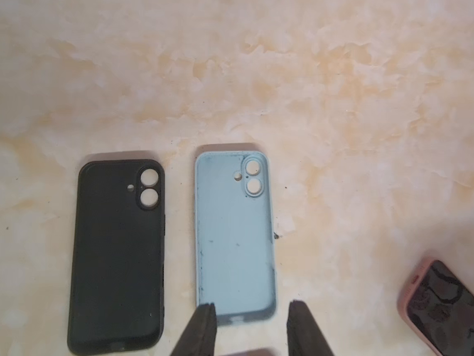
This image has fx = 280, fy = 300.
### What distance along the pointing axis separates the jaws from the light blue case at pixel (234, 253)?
0.143 meters

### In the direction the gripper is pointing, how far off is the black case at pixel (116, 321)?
0.094 meters

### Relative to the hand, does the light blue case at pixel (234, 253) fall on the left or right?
left

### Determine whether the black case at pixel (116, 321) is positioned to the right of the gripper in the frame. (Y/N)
N

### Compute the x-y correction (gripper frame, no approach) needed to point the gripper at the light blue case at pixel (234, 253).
left by 0.011 meters and down by 0.108 meters

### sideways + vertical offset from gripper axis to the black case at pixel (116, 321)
left by 0.111 meters and down by 0.131 meters

